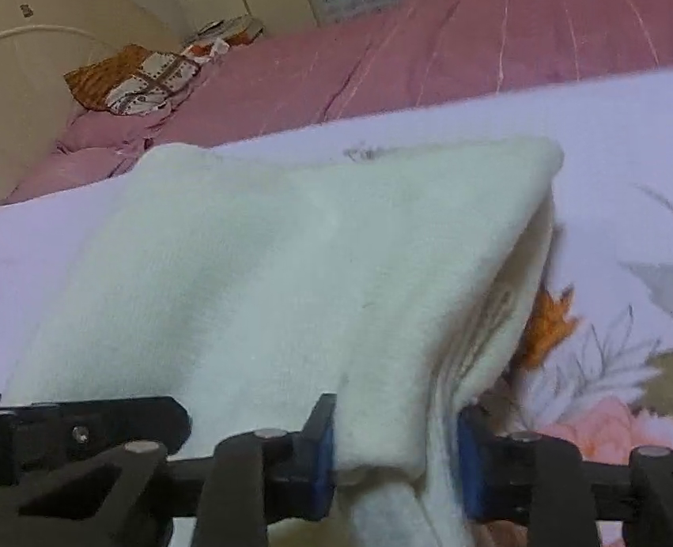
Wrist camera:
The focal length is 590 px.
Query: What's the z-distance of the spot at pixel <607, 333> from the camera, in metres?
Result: 0.19 m
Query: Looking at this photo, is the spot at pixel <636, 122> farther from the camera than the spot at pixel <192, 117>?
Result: no
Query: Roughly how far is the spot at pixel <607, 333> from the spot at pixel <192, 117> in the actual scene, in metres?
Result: 1.57 m
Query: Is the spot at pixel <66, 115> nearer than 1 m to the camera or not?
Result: no
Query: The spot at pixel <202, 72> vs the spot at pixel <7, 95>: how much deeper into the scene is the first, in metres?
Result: 0.42 m
